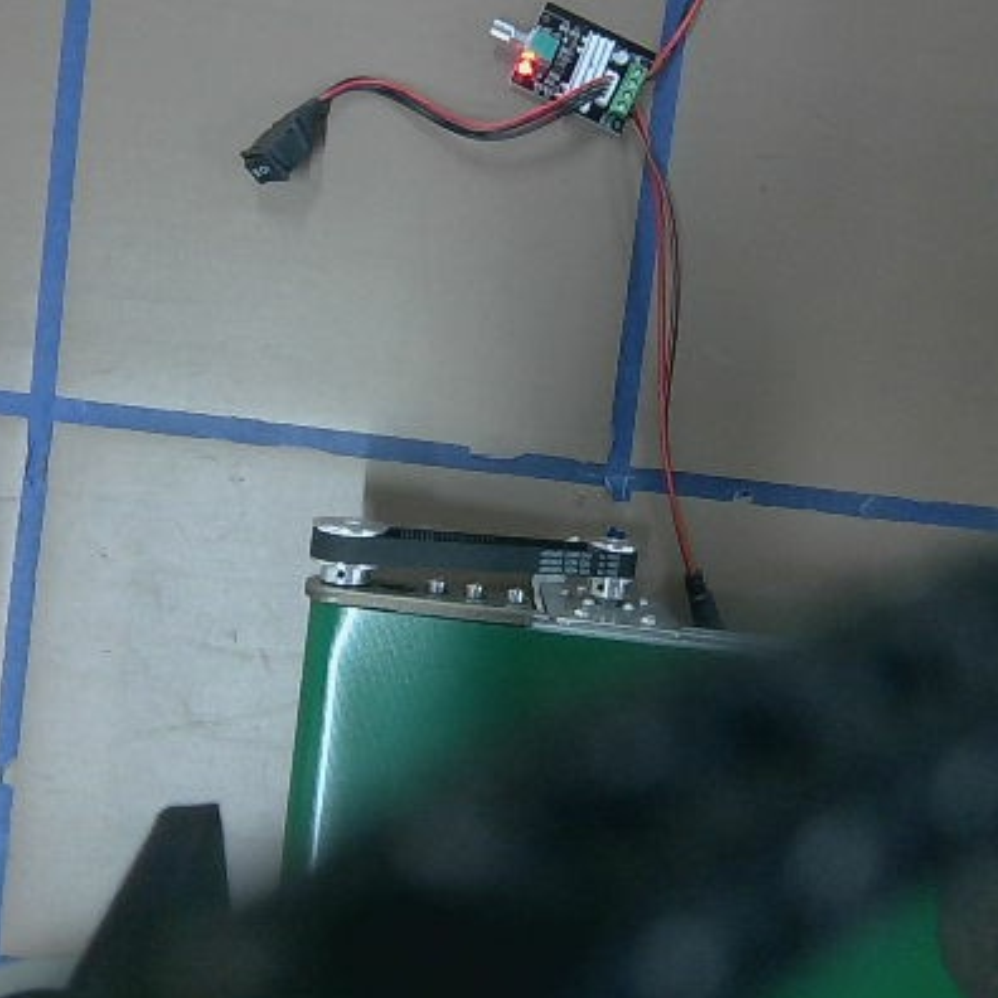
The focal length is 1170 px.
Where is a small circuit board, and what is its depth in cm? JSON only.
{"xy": [570, 49], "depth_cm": 46.4}
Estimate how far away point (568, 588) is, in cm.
44.1
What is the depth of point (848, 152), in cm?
47.7
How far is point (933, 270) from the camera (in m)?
0.480
